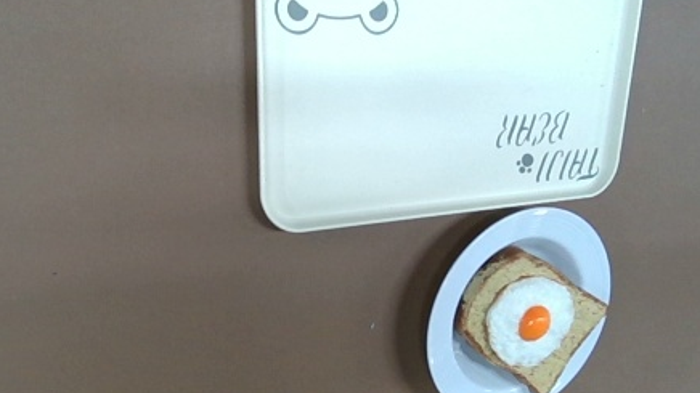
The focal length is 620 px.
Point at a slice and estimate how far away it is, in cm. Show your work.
Position in the image: (501, 279)
Edges: (491, 363), (556, 271)
Span in pixels = √((556 - 491)² + (363 - 271)²) = 113 px
Physical span ≈ 10.7 cm
Distance = focal length × physical span / span in pixels = 620 × 10.7 / 113 = 58.7 cm
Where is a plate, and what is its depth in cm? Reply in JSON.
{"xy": [482, 392], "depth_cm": 61.2}
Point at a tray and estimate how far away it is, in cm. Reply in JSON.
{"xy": [447, 26], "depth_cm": 51.6}
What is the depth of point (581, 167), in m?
0.614
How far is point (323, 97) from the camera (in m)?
0.493
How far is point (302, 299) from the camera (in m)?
0.539
